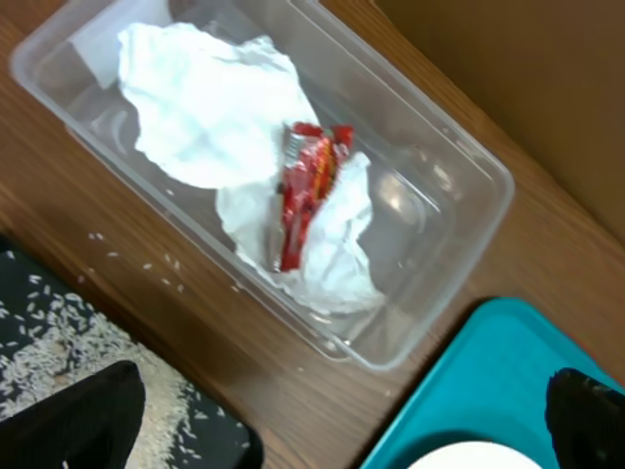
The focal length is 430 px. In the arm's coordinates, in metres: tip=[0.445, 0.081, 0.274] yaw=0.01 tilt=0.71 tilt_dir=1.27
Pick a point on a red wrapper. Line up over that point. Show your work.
Red wrapper: pixel (305, 196)
Spot straight below the gripper: (263, 342)
Gap right in the picture ~ 0.025 m
Gap up in the picture ~ 0.118 m
Picture right, in the arm's axes = (cos(yaw), sin(yaw)) = (cos(0.01), sin(0.01)) = (1.000, 0.010)
Picture up, in the arm's axes = (-sin(yaw), cos(yaw)) = (-0.010, 1.000)
Move = gap right * picture right + gap up * picture up = 0.025 * (1.000, 0.010) + 0.118 * (-0.010, 1.000) = (0.024, 0.118) m
Goal = tip + move = (0.445, 0.081) + (0.024, 0.118) = (0.469, 0.199) m
Distance to move = sqrt(0.024**2 + 0.118**2) = 0.120 m
Lined up already (within 0.02 m)? 0.120 >= 0.02, so no
